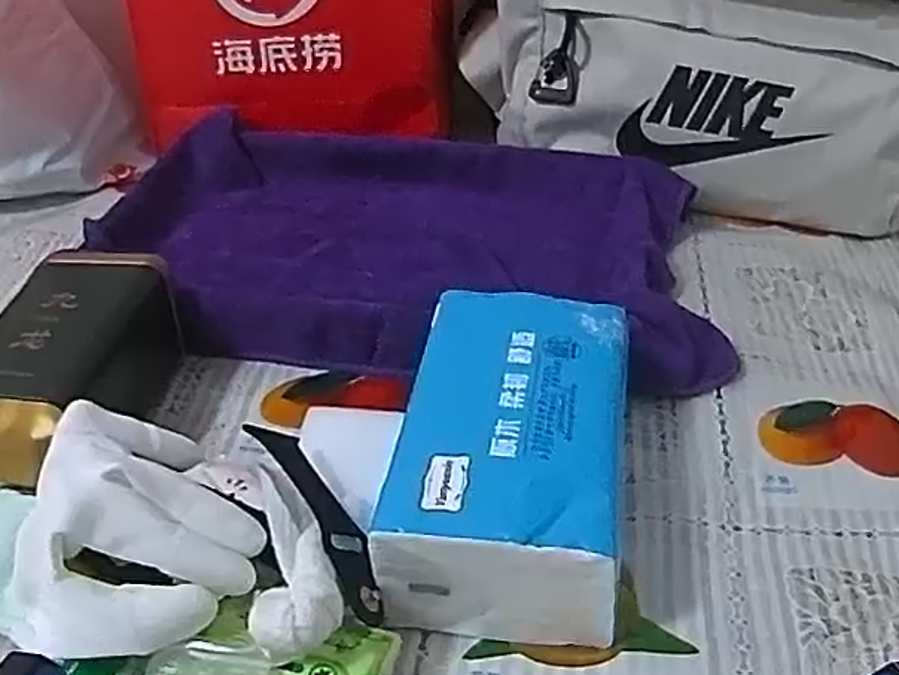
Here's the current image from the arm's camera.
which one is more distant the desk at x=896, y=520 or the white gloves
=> Probably the desk.
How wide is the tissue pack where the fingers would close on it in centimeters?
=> Around 8.8cm, I'd say.
